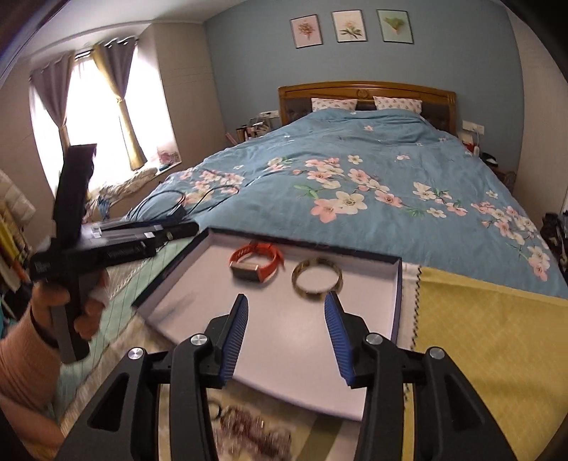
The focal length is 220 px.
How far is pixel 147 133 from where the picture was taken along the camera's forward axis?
195.1 cm

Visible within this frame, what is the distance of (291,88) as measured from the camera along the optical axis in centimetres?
186.9

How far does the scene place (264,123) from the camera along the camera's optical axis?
7.488 ft

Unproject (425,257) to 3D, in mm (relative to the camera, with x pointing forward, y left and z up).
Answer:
(364, -275, -23)

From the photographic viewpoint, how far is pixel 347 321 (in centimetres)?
8.8

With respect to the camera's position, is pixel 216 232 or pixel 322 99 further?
pixel 322 99

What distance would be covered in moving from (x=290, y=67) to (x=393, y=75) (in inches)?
42.44

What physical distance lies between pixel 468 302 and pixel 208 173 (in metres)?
1.124

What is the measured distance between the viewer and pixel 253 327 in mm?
226

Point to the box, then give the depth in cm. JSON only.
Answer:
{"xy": [199, 294], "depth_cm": 27.3}

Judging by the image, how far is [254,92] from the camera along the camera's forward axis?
2.126 meters

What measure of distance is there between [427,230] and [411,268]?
250 millimetres

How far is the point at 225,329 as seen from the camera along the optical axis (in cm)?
8.4

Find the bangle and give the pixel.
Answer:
[317,277]

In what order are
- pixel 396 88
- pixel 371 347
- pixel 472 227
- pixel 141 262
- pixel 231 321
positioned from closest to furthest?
pixel 371 347 → pixel 231 321 → pixel 141 262 → pixel 472 227 → pixel 396 88

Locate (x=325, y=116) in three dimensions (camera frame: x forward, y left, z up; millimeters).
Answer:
(1613, -344, 1112)

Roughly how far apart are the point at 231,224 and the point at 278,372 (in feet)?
1.344

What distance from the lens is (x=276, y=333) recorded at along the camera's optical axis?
217mm

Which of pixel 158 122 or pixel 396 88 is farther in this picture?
pixel 158 122

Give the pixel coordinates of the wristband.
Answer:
(256,265)
